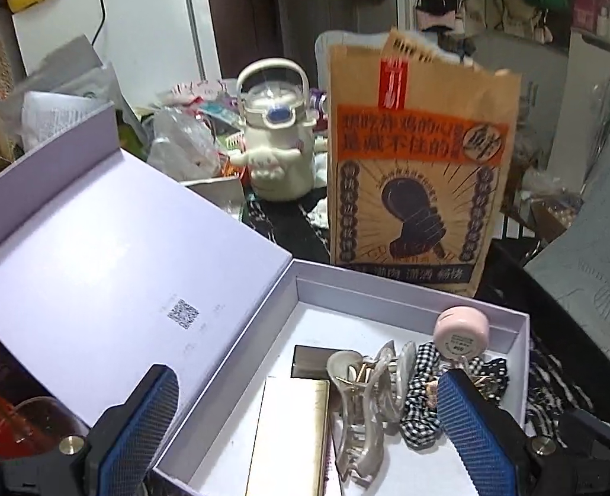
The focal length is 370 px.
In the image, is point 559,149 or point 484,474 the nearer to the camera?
point 484,474

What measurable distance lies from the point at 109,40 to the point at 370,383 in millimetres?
935

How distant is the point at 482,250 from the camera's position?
0.31m

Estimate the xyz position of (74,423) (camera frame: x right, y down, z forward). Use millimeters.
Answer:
(-138, 102, 166)

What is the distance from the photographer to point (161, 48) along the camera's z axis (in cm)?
77.4

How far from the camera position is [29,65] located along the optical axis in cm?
63.6

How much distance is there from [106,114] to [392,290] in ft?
1.06

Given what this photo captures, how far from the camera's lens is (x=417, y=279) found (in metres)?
0.34

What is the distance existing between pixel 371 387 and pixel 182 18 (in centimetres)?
93.1

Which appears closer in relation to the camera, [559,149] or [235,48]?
[559,149]

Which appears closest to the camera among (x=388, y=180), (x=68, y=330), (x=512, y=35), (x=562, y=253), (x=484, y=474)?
(x=484, y=474)

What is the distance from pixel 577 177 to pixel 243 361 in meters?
1.70

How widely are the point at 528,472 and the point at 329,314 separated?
0.29 m

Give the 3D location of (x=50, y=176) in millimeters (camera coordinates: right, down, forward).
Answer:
(-231, -69, 269)

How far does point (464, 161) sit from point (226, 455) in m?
0.30

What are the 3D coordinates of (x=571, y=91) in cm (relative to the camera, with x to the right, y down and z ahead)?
(118.4, -72.2, 119.3)

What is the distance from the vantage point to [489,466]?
2.71 inches

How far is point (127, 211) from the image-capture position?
0.989 feet

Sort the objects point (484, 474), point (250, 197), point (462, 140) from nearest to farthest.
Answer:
point (484, 474) → point (462, 140) → point (250, 197)

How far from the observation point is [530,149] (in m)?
1.55

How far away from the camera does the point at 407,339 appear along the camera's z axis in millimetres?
321

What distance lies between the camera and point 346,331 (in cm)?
33.6
